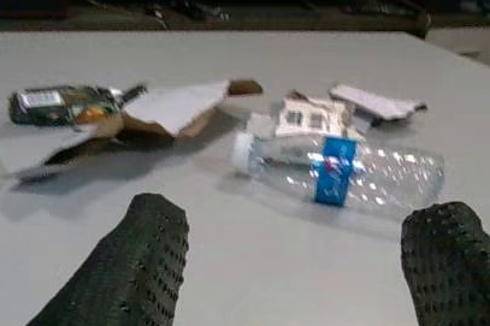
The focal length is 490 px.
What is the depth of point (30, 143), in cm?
40.2
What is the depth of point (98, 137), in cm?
32.2
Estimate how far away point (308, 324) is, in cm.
25.7
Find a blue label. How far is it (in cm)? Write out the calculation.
Pixel: (340, 166)
Opposite edges: (325, 203), (341, 138)
Size in the image = sqrt((341 - 325)^2 + (203 - 138)^2) = 67 px
Real size ≈ 4.9 cm
Depth = focal length * real size / size in the image = 490 * 4.9 / 67 = 35.8 cm
